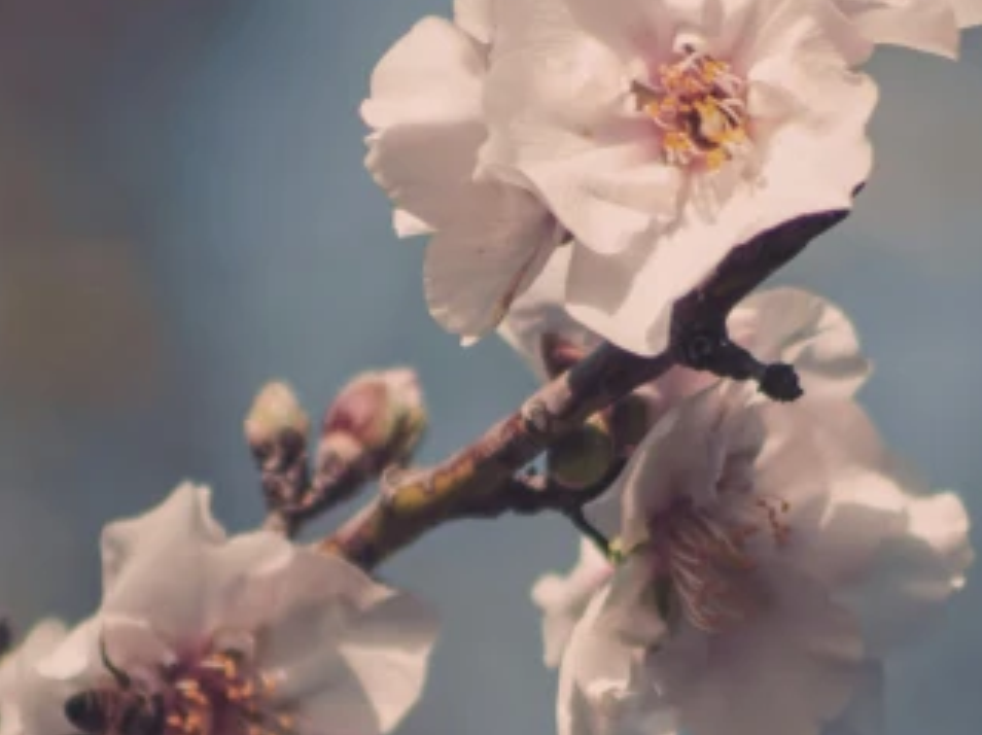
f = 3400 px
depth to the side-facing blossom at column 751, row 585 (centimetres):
29
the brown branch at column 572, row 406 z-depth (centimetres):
27
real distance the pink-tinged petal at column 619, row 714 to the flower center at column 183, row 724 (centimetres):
4
